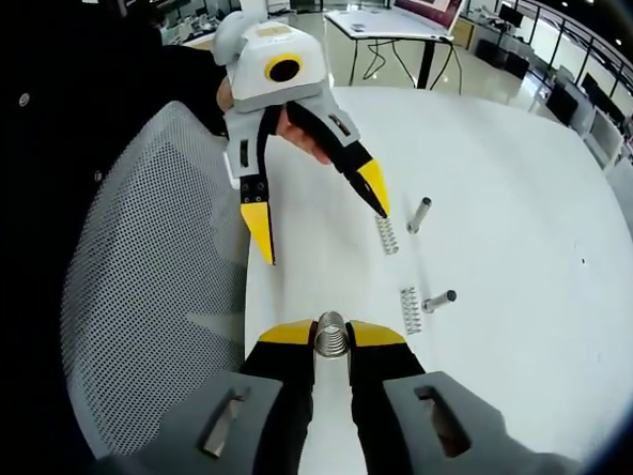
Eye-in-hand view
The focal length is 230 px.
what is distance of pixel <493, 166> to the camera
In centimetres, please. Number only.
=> 33.8
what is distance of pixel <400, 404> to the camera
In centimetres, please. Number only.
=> 4.7
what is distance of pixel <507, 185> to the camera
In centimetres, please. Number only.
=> 31.6
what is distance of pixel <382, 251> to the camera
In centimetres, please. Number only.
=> 26.8
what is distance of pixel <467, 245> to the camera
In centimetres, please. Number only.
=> 26.4
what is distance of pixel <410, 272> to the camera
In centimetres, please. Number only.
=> 25.3
